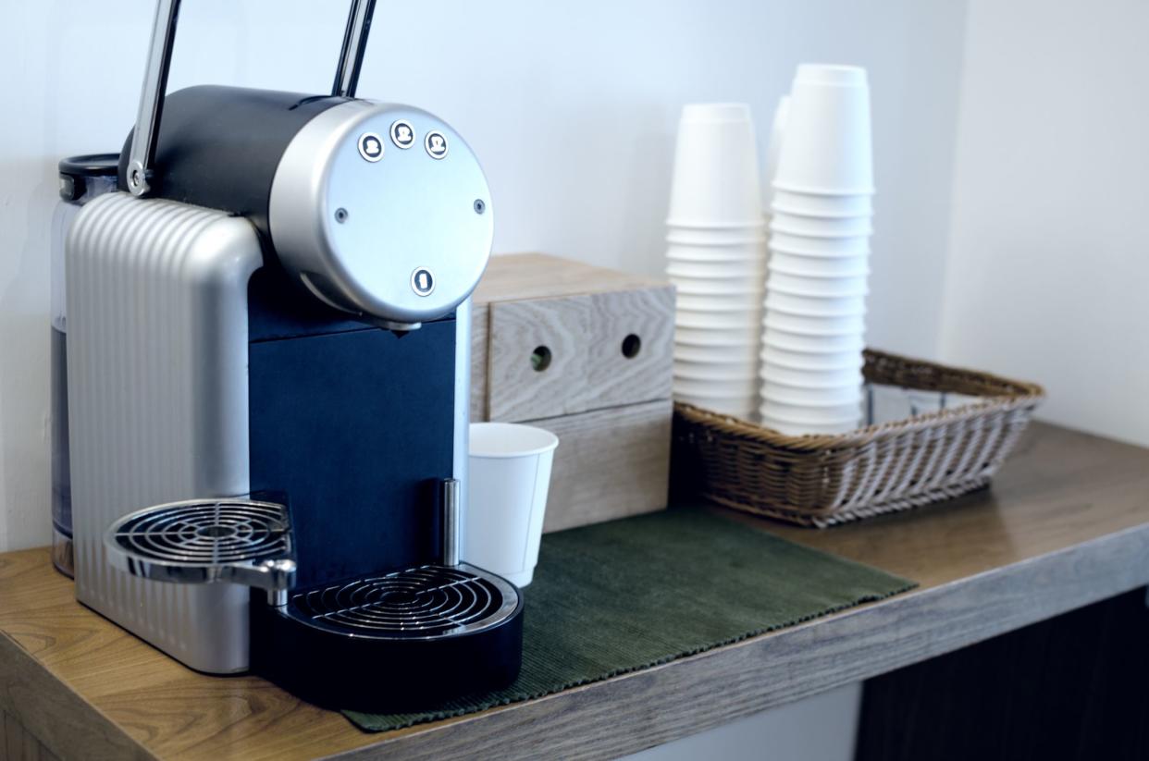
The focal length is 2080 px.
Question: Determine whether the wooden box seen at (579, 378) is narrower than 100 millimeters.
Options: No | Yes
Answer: No

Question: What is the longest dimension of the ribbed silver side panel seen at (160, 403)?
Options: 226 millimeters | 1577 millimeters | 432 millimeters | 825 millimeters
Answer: 226 millimeters

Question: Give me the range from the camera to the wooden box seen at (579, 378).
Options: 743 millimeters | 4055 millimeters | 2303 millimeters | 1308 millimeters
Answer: 1308 millimeters

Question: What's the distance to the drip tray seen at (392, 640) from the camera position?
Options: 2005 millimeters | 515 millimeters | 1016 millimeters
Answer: 1016 millimeters

